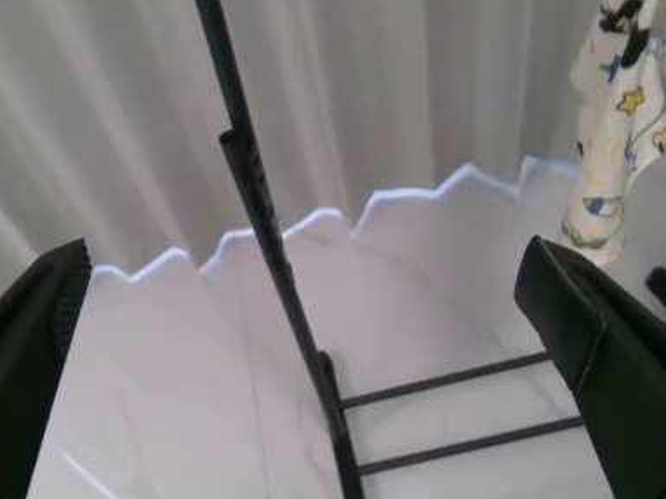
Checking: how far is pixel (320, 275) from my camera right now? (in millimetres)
1406 millimetres.
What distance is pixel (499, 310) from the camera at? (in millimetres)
1277 millimetres.
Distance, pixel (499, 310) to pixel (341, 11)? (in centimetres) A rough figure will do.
71 centimetres.
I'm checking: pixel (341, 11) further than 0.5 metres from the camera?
Yes.
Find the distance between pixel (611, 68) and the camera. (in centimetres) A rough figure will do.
48 centimetres.
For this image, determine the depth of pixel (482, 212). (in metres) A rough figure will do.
1.47 metres.
